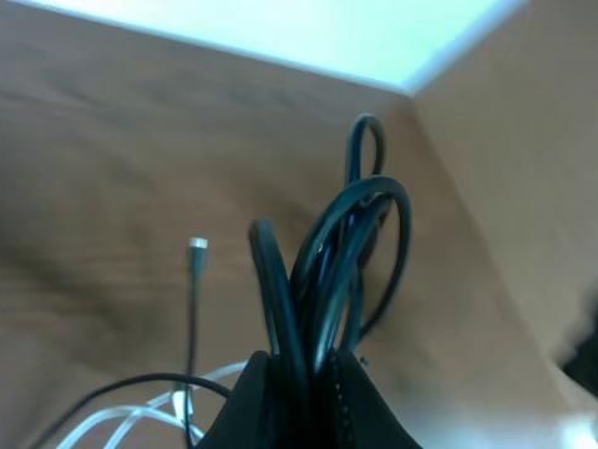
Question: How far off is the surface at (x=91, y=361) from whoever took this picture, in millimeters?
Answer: I'd say 331 millimeters.

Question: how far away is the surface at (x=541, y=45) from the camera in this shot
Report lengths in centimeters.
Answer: The depth is 78.8 centimeters.

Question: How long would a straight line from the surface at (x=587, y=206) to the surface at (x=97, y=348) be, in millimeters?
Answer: That's roughly 851 millimeters.

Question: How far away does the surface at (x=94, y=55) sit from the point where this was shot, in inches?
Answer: Looks like 18.2 inches.

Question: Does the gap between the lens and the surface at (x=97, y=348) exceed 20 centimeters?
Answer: yes

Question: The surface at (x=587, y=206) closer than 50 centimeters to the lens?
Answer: no

